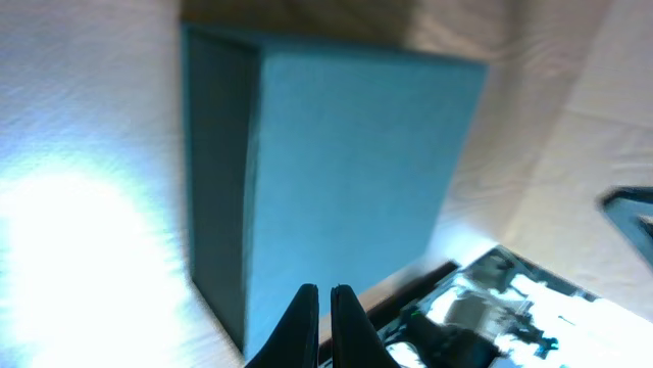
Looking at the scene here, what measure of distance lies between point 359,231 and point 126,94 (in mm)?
157

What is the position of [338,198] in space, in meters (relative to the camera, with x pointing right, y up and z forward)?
(0.005, -0.008, 0.191)

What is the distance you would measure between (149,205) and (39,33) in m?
0.101

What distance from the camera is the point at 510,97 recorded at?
0.535m

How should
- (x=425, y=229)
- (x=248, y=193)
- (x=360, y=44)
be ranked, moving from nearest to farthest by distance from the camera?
(x=248, y=193)
(x=360, y=44)
(x=425, y=229)

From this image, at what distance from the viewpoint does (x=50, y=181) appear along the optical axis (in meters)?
0.163

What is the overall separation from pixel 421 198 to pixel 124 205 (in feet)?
0.682

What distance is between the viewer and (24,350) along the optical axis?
0.189 m

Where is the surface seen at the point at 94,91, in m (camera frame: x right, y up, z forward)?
(-0.115, 0.046, 0.160)

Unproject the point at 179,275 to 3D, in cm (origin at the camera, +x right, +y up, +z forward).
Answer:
(-10.9, -6.6, 24.0)

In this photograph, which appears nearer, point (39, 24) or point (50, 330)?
point (39, 24)

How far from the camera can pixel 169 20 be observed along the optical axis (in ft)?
0.556

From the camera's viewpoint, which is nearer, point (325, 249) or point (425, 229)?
point (325, 249)

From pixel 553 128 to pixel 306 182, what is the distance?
872 millimetres

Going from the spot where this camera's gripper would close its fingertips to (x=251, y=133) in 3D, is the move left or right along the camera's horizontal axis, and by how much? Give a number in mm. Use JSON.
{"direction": "left", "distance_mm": 32}

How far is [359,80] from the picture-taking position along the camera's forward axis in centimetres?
16.3

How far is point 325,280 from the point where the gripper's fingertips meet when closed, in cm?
12.8

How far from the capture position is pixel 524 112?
2.019ft

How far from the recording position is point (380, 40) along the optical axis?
280 millimetres

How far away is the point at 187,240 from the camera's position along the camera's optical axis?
233mm

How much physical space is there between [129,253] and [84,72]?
110 mm

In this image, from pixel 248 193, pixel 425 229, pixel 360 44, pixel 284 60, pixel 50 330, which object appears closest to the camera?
pixel 284 60

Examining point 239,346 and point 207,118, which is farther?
point 239,346

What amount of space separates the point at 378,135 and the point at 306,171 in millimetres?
53

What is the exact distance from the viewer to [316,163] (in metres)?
0.167

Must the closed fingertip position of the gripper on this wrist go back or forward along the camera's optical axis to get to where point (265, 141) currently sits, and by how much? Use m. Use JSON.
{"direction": "forward", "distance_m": 0.046}

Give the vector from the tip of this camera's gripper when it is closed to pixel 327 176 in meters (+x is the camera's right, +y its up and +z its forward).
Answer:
(0.000, 0.038, 0.082)
